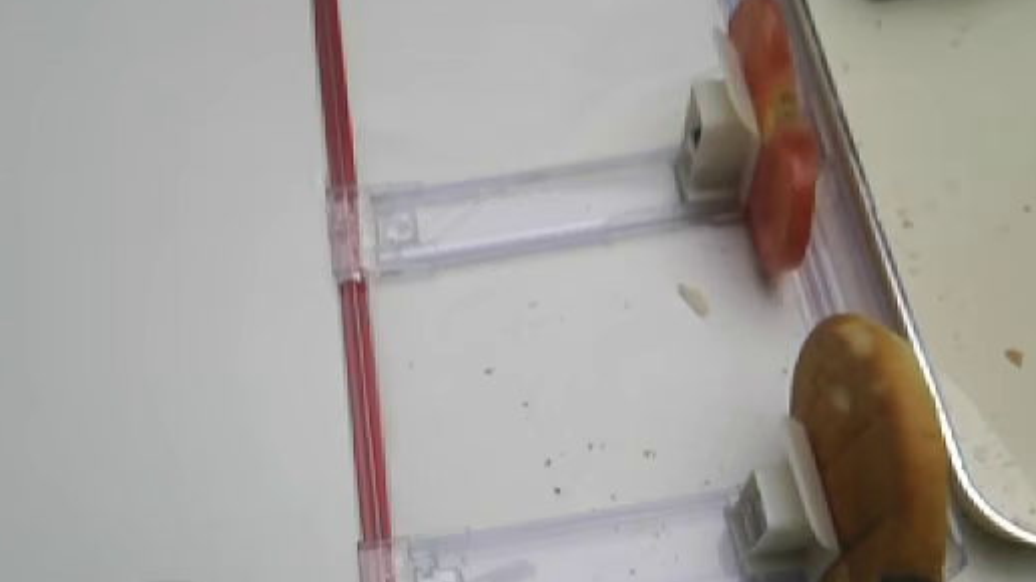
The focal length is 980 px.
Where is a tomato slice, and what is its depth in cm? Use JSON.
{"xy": [784, 183], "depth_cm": 31.3}
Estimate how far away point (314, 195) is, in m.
0.381
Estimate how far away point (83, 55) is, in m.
0.413
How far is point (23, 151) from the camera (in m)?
0.396
